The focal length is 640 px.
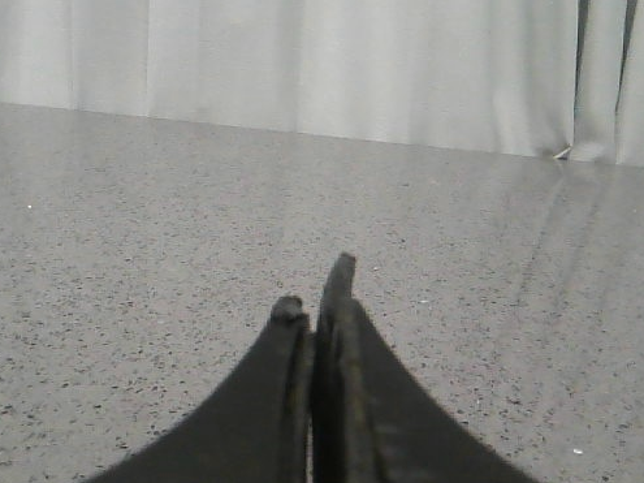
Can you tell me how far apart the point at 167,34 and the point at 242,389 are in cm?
72.1

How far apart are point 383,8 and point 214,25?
0.20 metres

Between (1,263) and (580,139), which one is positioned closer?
(1,263)

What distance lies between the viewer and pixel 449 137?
0.78m

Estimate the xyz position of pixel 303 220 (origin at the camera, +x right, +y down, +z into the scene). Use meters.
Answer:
(-0.014, -0.016, 0.498)

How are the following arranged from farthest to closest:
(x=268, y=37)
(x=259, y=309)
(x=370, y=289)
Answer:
(x=268, y=37) → (x=370, y=289) → (x=259, y=309)

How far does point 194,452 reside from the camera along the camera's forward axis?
0.213 feet

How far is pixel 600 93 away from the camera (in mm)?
757

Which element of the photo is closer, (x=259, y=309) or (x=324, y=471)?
(x=324, y=471)

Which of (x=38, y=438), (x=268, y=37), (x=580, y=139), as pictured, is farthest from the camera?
(x=580, y=139)

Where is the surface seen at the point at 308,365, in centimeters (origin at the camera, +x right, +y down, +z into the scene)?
(-0.2, 1.9, 10.1)

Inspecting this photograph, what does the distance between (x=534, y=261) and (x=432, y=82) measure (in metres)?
0.35

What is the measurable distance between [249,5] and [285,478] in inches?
28.50

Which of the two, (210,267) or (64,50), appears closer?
(210,267)

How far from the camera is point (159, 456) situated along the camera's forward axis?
64 mm

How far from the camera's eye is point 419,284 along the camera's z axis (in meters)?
0.41

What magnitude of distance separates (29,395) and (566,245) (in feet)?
1.29

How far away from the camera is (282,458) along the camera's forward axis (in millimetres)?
65

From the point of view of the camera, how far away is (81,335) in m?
0.32

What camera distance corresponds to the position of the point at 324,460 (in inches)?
3.45

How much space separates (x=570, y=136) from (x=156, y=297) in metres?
0.60

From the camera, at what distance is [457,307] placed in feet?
1.26

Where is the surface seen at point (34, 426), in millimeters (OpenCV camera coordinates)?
(-110, 71, 253)
